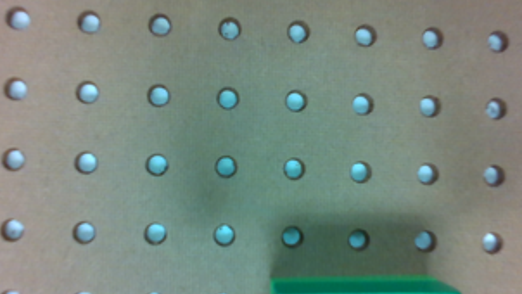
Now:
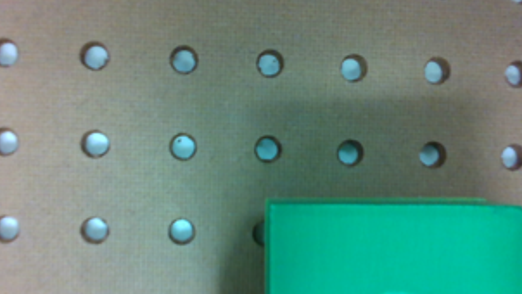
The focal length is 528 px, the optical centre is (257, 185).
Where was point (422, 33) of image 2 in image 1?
[416, 145]
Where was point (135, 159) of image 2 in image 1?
[186, 246]
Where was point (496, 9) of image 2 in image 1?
[476, 125]
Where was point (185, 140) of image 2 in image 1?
[226, 229]
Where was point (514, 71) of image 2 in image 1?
[492, 172]
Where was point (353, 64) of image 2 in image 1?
[360, 167]
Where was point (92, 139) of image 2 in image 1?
[152, 229]
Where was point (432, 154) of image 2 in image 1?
[426, 239]
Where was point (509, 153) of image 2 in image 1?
[489, 238]
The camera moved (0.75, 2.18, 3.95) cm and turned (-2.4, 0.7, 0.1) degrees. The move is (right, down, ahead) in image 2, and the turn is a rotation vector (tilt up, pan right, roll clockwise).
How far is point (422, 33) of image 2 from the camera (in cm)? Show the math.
Match in image 1: (416, 145)
Lens distortion: small
Without the rotation = (416, 145) rotated by (2.4, -0.7, -0.1) degrees = (410, 123)
Disparity in y = 123 - 33 = 90 px
Pixels from centre = 123 - 185 = -62 px
Depth = (focal length · move down - pixels from centre · move ahead) / disparity = (528 · 2.18 - (-62) · 3.95) / 90 = (1151.04 - (-244.9)) / 90 = 1395.94 / 90 = 15.5 cm
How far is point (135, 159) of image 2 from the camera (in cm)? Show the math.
Match in image 1: (186, 246)
Lens distortion: small
Without the rotation = (186, 246) rotated by (2.4, -0.7, -0.1) degrees = (180, 224)
Disparity in y = 224 - 159 = 65 px
Pixels from centre = 224 - 185 = 39 px
Depth = (focal length · move down - pixels from centre · move ahead) / disparity = (528 · 2.18 - 39 · 3.95) / 65 = (1151.04 - 154.05) / 65 = 996.99 / 65 = 15.3 cm
